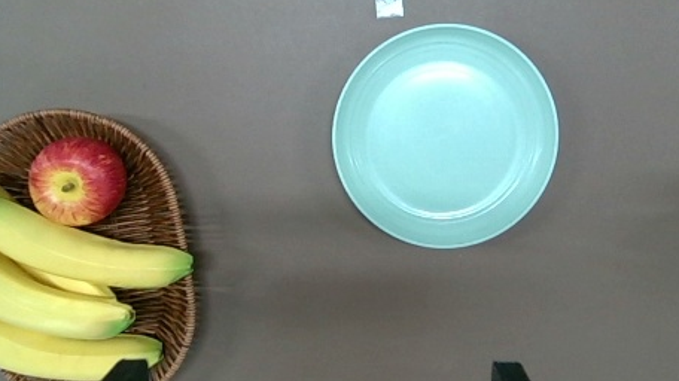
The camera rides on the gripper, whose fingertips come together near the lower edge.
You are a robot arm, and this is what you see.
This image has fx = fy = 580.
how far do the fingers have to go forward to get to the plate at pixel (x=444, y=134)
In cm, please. 36.2 cm
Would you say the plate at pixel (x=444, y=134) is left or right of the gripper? Right
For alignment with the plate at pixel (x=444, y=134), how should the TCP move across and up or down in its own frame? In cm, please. Right 8.7 cm, up 4.9 cm
